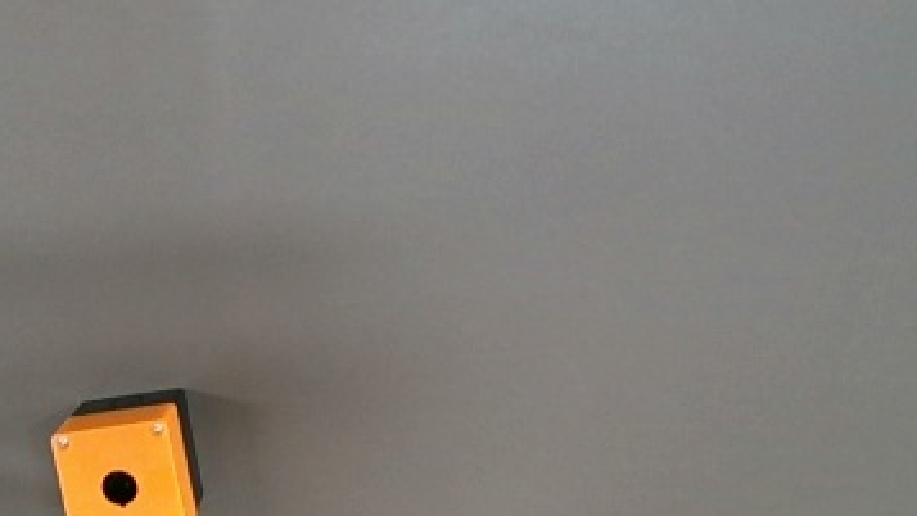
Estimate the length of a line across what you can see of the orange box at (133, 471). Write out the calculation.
Real size ≈ 8.2 cm
Endpoints: (61, 484), (195, 461)
Apparent size = √((195 − 61)² + (484 − 461)²) = 136 px
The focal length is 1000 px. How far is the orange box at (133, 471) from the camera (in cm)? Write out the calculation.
Depth = focal length × real size / apparent size = 1000 × 8.2 / 136 = 60.3 cm
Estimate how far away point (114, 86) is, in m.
0.635
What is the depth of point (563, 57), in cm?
62.5
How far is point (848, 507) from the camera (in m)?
0.659
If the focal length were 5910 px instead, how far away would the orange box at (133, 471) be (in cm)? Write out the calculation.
Depth = focal length × real size / apparent size = 5910 × 8.2 / 136 = 356.3 cm
